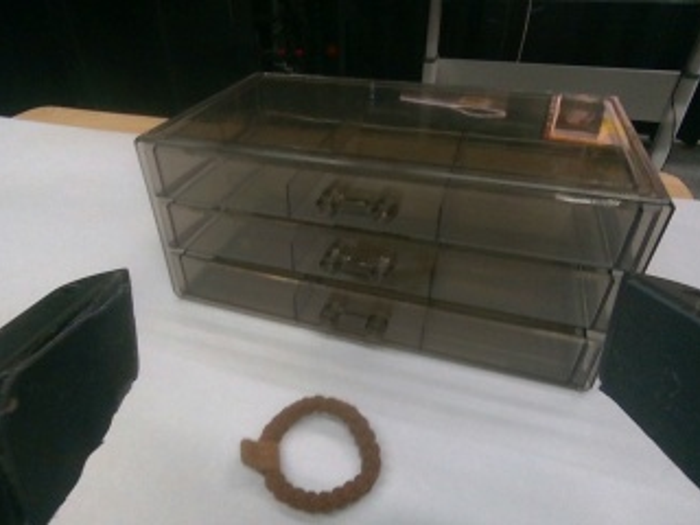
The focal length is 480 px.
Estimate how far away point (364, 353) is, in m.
0.255
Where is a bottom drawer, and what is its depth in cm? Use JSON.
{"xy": [532, 351], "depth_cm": 22.5}
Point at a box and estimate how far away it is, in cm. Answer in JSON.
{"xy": [427, 219], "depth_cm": 20.7}
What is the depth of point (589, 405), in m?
0.223
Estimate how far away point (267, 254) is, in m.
0.251
